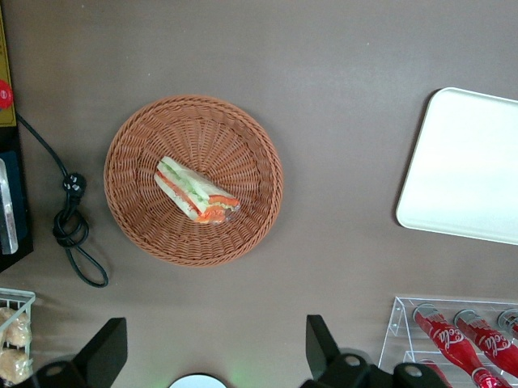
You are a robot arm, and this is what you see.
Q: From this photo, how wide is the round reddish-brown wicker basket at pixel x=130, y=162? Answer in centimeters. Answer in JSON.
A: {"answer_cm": 29.2}
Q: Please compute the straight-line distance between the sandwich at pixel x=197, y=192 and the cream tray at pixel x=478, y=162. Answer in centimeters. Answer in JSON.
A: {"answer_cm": 52.5}
